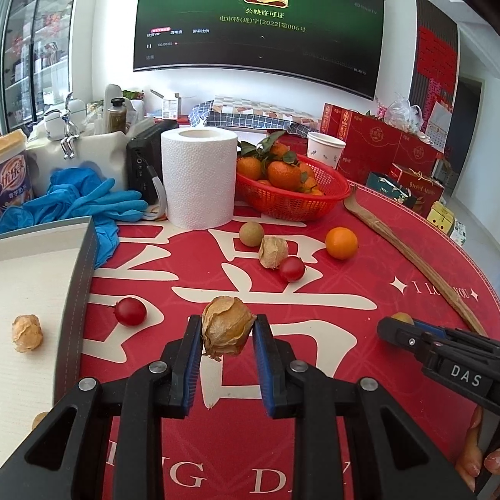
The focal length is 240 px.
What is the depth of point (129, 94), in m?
1.371
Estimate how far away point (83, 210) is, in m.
0.229
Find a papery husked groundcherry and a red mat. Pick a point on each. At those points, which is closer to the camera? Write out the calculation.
Papery husked groundcherry: at (227, 331), depth ≈ 10.5 cm
Red mat: at (348, 327), depth ≈ 17.4 cm
Depths: 10.5 < 17.4
Answer: papery husked groundcherry
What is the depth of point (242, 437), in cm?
11.2
